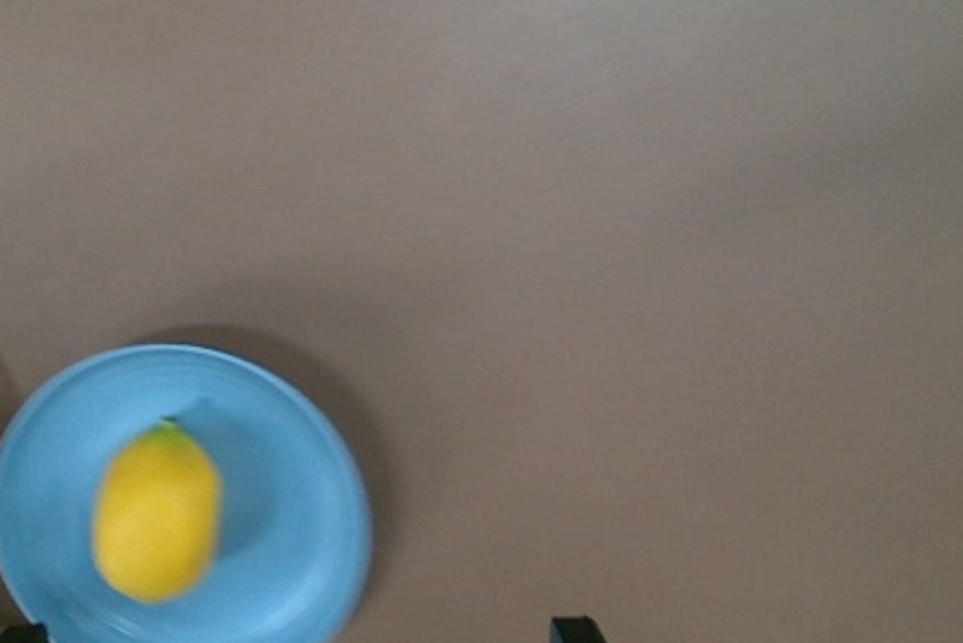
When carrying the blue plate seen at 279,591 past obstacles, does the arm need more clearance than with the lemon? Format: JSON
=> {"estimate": "yes"}
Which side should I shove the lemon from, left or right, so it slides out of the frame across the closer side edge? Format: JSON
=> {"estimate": "right"}
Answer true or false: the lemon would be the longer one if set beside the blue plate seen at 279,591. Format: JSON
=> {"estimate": "false"}
